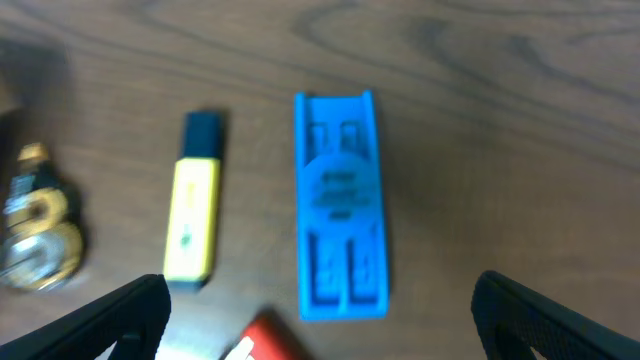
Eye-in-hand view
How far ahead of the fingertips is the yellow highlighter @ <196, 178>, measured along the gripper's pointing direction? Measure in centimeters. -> The approach-axis offset between the TCP and the yellow highlighter @ <196, 178> is 12.2 centimeters.
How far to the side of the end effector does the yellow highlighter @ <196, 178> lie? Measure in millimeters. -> Centering the tool tip on the yellow highlighter @ <196, 178> calls for a sideways translation of 80 millimeters left.
